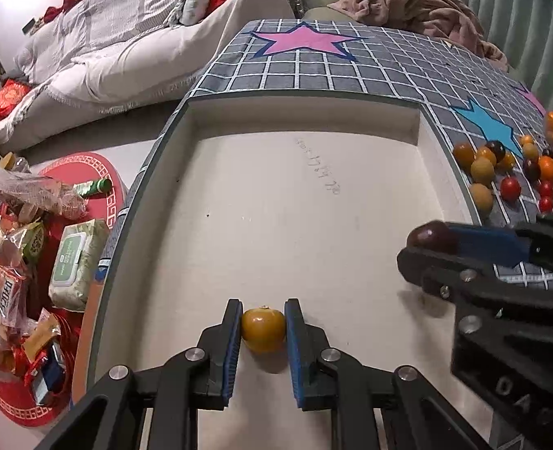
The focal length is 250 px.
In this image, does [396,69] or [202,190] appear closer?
[202,190]

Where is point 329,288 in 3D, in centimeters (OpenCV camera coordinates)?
(3.0, 3.5, 13.4)

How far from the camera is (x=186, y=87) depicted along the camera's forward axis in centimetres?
91.2

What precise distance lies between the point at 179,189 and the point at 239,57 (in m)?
0.264

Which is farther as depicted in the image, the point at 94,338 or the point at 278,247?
the point at 278,247

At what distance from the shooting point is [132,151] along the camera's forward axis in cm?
107.3

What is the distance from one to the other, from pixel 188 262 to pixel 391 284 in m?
0.123

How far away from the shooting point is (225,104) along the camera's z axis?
200 mm

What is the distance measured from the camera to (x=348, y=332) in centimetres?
12.1

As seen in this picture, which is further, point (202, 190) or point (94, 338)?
point (202, 190)

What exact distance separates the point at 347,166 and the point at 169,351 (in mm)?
172

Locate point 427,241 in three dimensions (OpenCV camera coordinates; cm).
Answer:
(7.6, 0.7, 11.1)

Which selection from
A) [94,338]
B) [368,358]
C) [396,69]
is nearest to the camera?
[94,338]

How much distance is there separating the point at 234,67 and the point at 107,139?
1292 millimetres

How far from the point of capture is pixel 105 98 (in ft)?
3.038

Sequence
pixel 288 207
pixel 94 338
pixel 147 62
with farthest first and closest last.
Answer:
pixel 147 62
pixel 288 207
pixel 94 338

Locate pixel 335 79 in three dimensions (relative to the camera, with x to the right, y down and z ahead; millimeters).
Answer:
(73, -178, 264)

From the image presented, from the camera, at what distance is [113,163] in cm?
105.2

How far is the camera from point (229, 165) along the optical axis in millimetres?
189

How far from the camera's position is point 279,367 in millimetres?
114

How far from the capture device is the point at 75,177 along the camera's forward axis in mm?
507

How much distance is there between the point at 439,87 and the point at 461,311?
1.158 ft

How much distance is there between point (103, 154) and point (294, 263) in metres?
1.414
